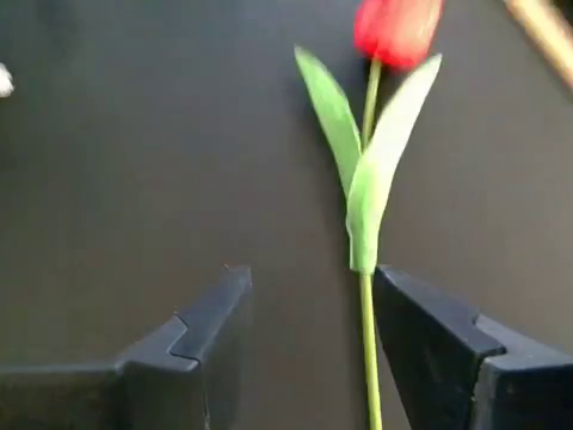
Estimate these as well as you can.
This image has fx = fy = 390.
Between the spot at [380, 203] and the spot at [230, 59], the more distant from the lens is the spot at [230, 59].
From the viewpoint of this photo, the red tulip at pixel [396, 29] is 16.1 centimeters away.
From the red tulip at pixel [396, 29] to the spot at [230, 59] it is 7.7 centimeters.
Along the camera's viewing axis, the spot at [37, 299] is 15.7 centimeters out.
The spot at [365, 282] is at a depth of 16.1 centimeters.
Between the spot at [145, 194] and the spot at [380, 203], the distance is 10.1 centimeters.
